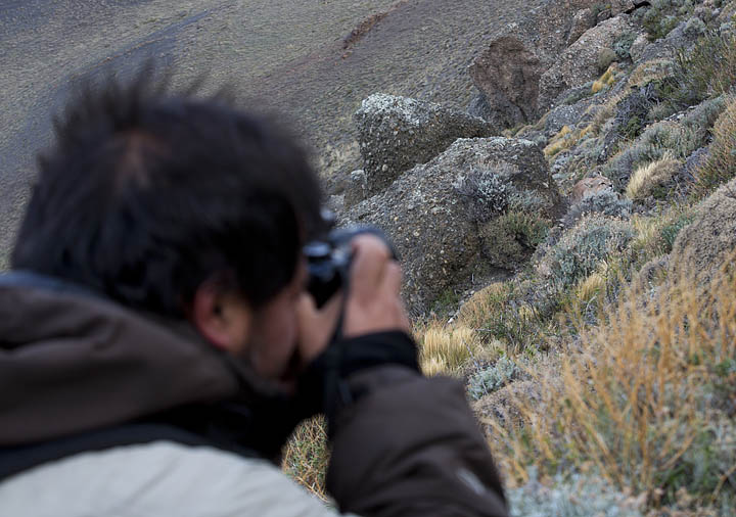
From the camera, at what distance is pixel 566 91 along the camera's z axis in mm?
17312

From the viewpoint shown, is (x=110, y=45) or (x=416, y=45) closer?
(x=416, y=45)

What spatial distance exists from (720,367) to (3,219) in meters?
33.6

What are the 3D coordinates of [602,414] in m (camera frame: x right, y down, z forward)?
(0.61, 0.41, 1.74)

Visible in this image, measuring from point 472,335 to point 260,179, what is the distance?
12.6 feet

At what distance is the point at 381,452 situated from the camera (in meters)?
1.06

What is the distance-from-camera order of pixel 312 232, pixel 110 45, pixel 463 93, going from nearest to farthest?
pixel 312 232 → pixel 463 93 → pixel 110 45

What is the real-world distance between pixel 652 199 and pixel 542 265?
5.02 feet

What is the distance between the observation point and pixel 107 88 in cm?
113

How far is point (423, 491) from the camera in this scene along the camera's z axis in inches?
39.9

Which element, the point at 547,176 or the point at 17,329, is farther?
the point at 547,176

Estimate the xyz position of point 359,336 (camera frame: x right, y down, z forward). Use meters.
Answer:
(-0.02, 0.14, 1.19)

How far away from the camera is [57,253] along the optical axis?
1005 mm

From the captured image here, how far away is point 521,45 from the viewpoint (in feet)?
62.9

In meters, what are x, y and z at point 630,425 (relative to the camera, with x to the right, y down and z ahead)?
(0.64, 0.40, 1.62)

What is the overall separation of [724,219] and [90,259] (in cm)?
261

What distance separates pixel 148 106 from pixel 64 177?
0.17m

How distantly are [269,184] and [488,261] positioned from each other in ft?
20.6

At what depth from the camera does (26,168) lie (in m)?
34.7

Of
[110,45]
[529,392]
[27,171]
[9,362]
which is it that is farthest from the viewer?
[110,45]

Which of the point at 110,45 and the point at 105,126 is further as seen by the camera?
the point at 110,45

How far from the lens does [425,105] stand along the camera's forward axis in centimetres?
1019

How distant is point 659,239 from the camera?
13.6 feet
